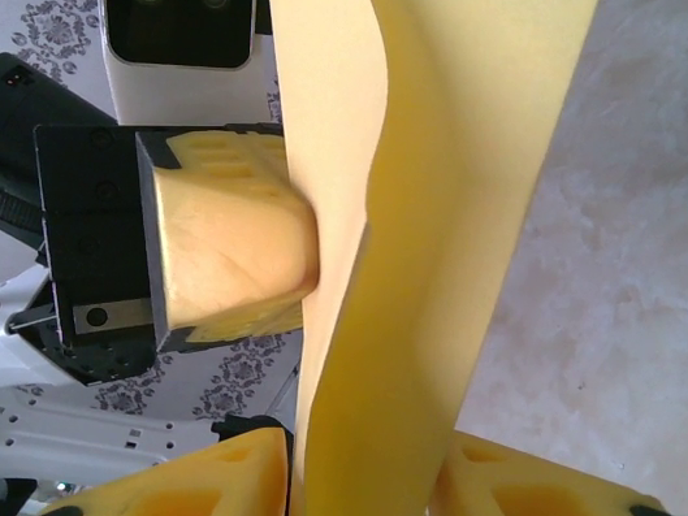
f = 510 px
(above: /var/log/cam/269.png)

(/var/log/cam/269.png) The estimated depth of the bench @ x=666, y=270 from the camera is 0.320 meters.
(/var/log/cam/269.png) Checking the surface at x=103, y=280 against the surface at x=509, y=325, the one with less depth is the surface at x=103, y=280.
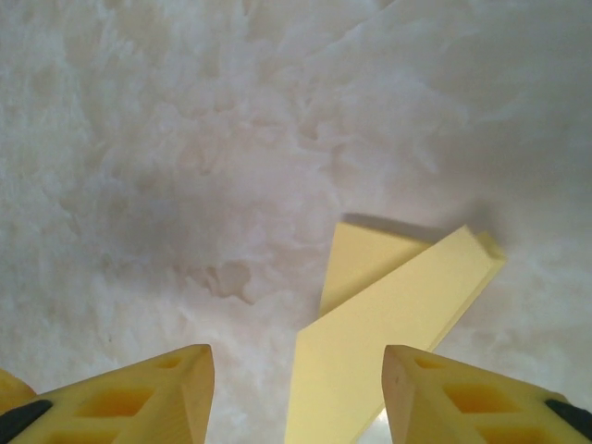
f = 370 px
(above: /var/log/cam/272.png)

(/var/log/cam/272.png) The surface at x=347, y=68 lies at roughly 0.197 meters from the camera.
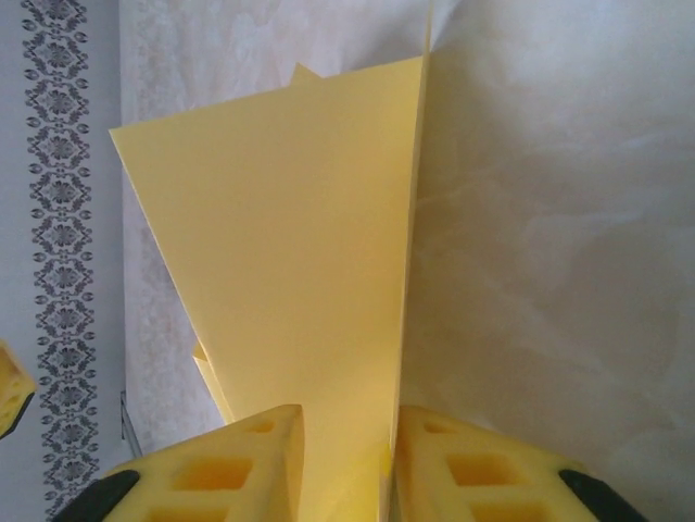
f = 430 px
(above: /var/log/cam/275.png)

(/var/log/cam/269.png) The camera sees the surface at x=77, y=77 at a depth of 0.596 meters.
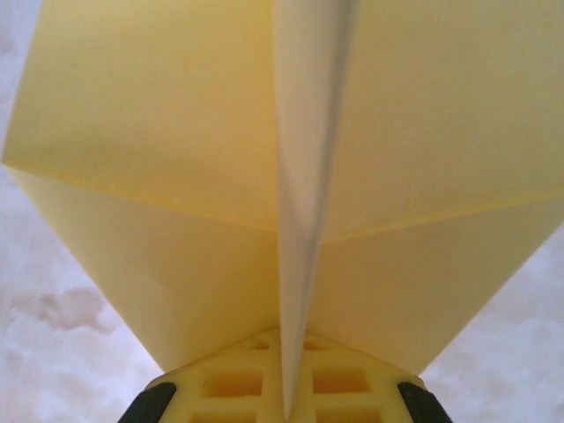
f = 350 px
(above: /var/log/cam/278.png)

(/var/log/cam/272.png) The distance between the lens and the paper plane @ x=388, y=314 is 0.171 meters.
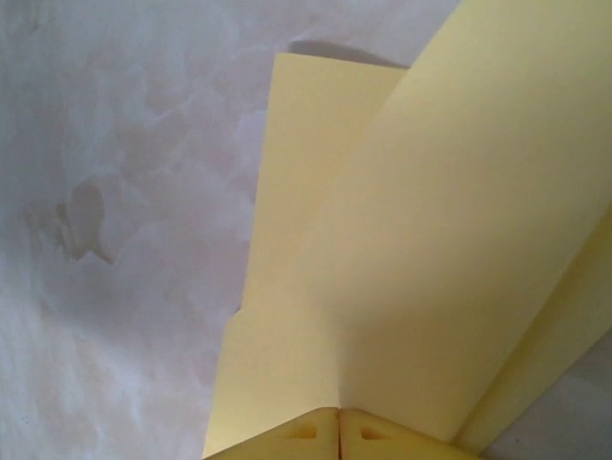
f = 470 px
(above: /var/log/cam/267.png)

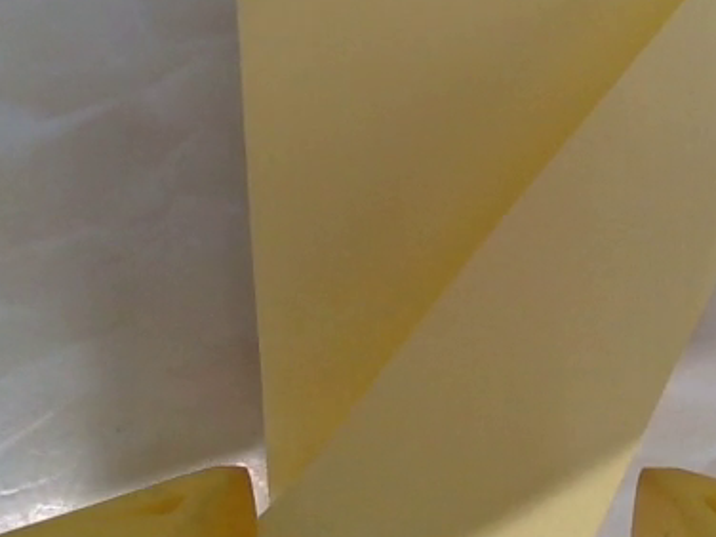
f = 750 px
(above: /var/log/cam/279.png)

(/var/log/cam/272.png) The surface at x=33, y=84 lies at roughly 0.400 meters from the camera.
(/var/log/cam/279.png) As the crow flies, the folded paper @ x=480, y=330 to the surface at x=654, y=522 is 0.030 meters.
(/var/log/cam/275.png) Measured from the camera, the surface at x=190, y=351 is 0.312 meters away.
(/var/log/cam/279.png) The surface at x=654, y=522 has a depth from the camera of 0.085 meters.
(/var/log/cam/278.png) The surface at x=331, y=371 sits 0.071 meters from the camera.
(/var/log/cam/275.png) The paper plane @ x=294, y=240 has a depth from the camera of 0.111 meters.
